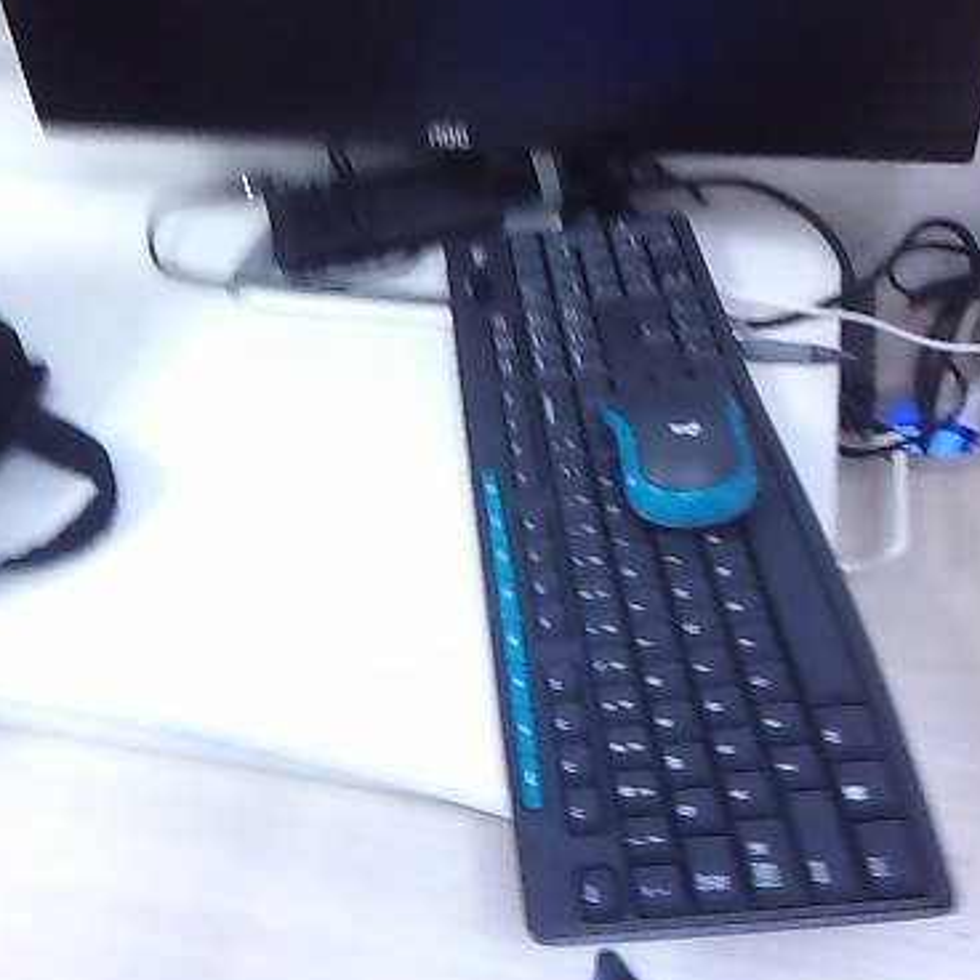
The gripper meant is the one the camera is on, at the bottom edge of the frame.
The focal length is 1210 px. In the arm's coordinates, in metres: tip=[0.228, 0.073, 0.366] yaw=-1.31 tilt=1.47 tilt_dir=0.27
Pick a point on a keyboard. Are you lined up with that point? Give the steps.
Keyboard: at (712, 776)
Where the gripper would land, going straight down: below the picture
Error right in the picture ≈ 0.091 m
Error up in the picture ≈ 0.240 m
Picture right, in the arm's axes = (cos(yaw), sin(yaw)) = (cos(-1.31), sin(-1.31)) = (0.258, -0.966)
Picture up, in the arm's axes = (-sin(yaw), cos(yaw)) = (0.966, 0.258)
Move = error right · picture right + error up · picture up = 0.091 · (0.258, -0.966) + 0.240 · (0.966, 0.258) = (0.255, -0.026) m
Goal = tip + move = (0.228, 0.073) + (0.255, -0.026) = (0.483, 0.047) m
Distance to move = √(0.255² + (-0.026)²) = 0.256 m
Lined up (within 0.02 m)? 0.256 ≥ 0.02, so no
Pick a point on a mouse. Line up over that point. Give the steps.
Mouse: at (683, 440)
Where the gripper would land, going straight down: below the picture
Error right in the picture ≈ 0.102 m
Error up in the picture ≈ 0.372 m
Picture right, in the arm's axes = (cos(yaw), sin(yaw)) = (cos(-1.31), sin(-1.31)) = (0.258, -0.966)
Picture up, in the arm's axes = (-sin(yaw), cos(yaw)) = (0.966, 0.258)
Move = error right · picture right + error up · picture up = 0.102 · (0.258, -0.966) + 0.372 · (0.966, 0.258) = (0.386, -0.003) m
Goal = tip + move = (0.228, 0.073) + (0.386, -0.003) = (0.614, 0.070) m
Distance to move = √(0.386² + (-0.003)²) = 0.386 m
Lined up before moving (within 0.02 m)? 0.386 ≥ 0.02, so no
